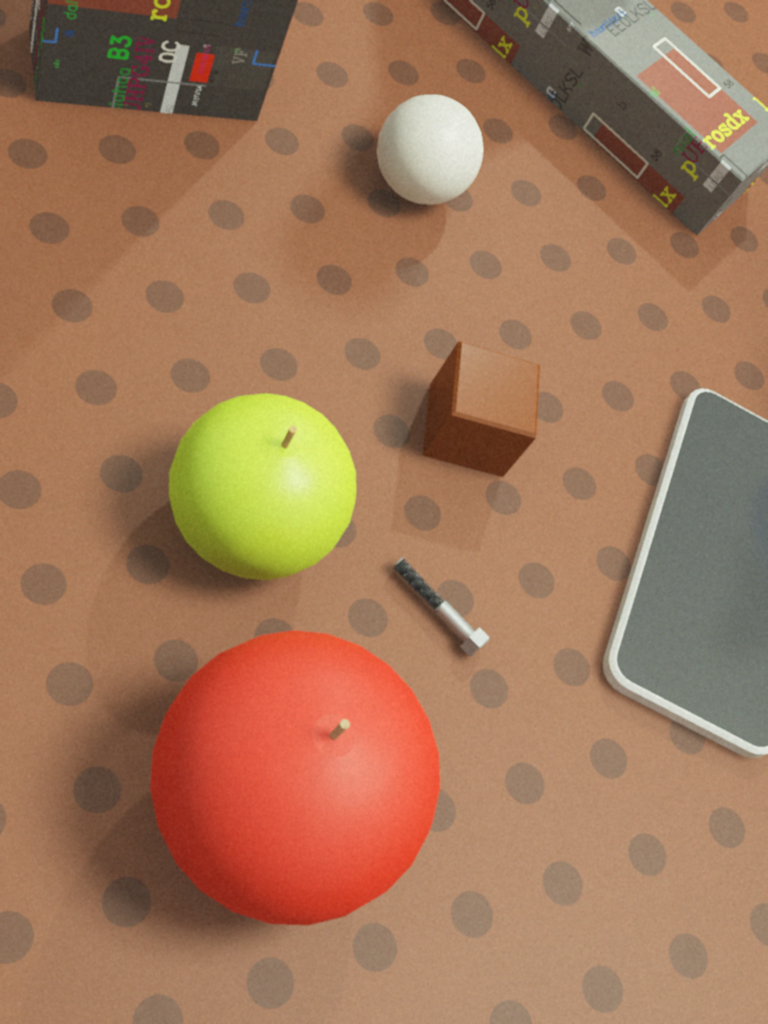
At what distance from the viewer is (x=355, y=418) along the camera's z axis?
1.594 feet

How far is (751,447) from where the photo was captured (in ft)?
1.74

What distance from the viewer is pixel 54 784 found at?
0.39 m

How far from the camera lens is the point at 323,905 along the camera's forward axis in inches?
13.75

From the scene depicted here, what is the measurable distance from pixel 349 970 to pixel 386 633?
4.40 inches

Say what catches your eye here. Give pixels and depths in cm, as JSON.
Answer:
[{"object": "bolt", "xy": [443, 609], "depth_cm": 45.3}, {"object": "ball", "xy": [430, 149], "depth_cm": 50.9}]

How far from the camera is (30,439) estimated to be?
44.0cm

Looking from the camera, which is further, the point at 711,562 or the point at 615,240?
the point at 615,240

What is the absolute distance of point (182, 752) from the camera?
0.35m

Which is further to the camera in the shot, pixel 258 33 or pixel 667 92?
pixel 667 92

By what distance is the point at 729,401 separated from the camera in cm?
53.9

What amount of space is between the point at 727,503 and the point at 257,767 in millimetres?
252

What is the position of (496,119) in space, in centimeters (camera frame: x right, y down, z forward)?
(5.0, -17.5, 58.2)

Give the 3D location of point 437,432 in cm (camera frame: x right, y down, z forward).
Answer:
(1.9, -2.9, 47.3)

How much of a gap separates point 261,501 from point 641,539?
17.0 centimetres

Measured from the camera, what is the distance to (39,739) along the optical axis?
0.40m

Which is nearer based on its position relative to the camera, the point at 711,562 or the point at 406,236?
the point at 711,562

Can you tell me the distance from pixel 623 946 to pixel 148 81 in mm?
360
